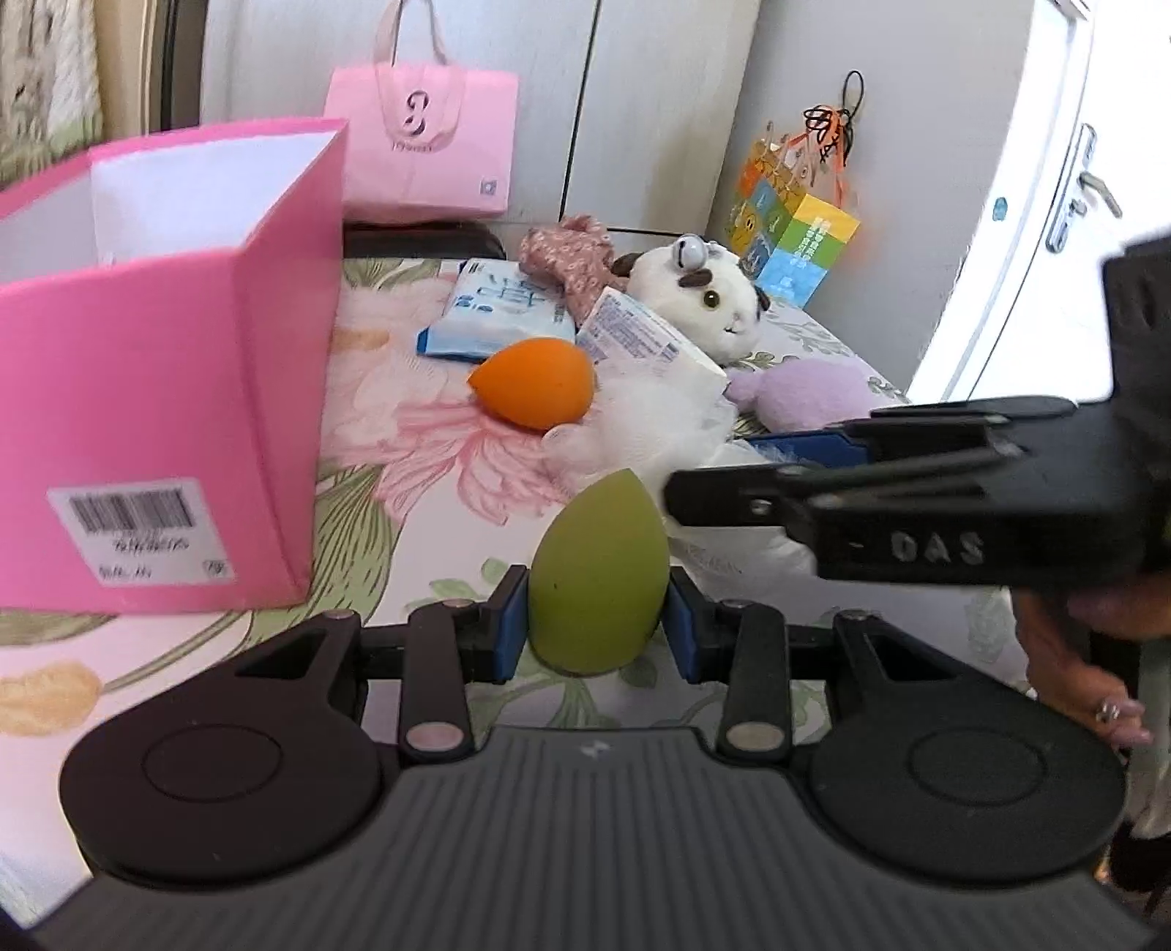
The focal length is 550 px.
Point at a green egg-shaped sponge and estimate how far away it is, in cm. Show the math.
Position in the image: (597, 571)
Edge pixels: (529, 573), (668, 573)
Size in pixels = 668 - 529 = 139 px
Actual size: about 3.4 cm
Distance = focal length * actual size / size in pixels = 550 * 3.4 / 139 = 13.5 cm
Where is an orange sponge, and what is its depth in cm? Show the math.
Position in the image: (535, 392)
Edge pixels: (479, 406), (593, 365)
Size in pixels = sqrt((593 - 479)^2 + (406 - 365)^2) = 121 px
Actual size: about 5.3 cm
Distance = focal length * actual size / size in pixels = 550 * 5.3 / 121 = 24.1 cm
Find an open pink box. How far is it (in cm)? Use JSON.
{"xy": [169, 410], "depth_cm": 9.0}
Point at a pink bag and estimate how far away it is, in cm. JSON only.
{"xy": [421, 147], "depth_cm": 73.0}
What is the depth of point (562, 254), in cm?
29.2
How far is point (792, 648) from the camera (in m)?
0.091
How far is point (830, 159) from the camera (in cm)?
73.1
